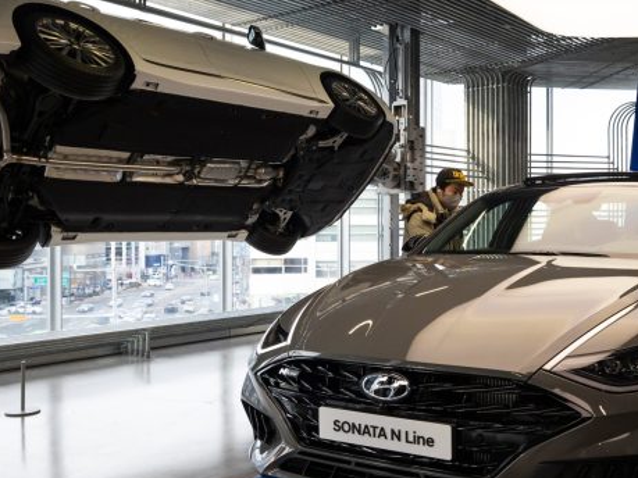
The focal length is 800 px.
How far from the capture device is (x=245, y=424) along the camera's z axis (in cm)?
463

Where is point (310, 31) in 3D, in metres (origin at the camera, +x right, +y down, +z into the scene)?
(-0.08, -2.38, 9.17)

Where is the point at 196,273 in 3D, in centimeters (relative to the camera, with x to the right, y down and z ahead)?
(-131, 37, 887)

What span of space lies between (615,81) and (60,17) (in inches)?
410

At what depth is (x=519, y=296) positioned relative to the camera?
2512 millimetres

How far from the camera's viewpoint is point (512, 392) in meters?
2.14

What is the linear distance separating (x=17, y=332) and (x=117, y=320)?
99cm

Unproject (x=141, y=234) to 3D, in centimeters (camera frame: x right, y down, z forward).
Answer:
(-106, -3, 498)

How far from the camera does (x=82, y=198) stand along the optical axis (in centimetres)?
450

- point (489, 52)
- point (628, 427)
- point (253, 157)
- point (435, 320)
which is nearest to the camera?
point (628, 427)

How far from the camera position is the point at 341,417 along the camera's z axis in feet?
7.90

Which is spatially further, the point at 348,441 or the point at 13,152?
the point at 13,152

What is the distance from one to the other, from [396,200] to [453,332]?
7.89m

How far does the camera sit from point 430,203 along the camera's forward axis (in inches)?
238

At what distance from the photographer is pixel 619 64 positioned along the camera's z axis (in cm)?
1085

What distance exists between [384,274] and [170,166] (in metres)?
1.98

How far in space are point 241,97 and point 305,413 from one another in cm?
216

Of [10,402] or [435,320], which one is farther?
[10,402]

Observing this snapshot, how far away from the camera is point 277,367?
2.62 m

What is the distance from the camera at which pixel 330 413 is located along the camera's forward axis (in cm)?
244

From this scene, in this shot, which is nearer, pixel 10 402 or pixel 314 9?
pixel 10 402

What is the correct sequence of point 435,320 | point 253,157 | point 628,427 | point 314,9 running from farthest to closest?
point 314,9 > point 253,157 > point 435,320 > point 628,427

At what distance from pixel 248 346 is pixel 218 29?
137 inches
